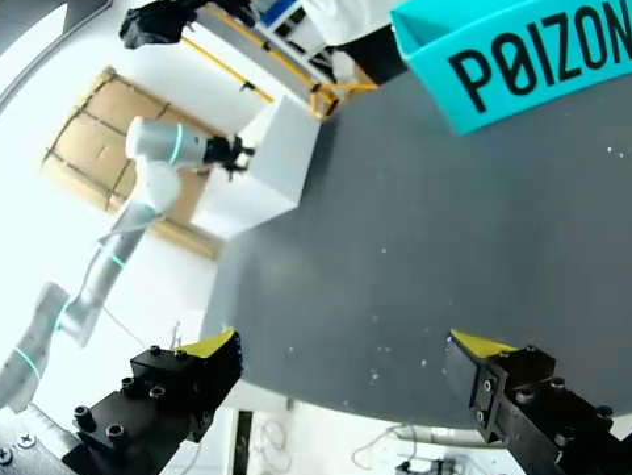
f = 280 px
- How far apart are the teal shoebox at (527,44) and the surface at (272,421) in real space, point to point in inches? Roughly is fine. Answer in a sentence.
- The straight-line distance between the teal shoebox at (527,44) and the surface at (272,421) is 74 in.
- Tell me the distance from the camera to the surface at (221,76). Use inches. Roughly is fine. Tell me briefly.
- The depth of the surface at (221,76) is 76 in.
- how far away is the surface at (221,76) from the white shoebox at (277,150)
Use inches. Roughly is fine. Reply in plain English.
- Straight-line distance, the white shoebox at (277,150) to the surface at (221,76): 73 in.
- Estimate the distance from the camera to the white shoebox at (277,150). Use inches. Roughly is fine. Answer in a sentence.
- Looking through the camera, the white shoebox at (277,150) is about 24 in away.
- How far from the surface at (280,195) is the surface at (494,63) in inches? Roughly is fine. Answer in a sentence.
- A straight line from the surface at (494,63) to the surface at (280,195) would be 19 in long.
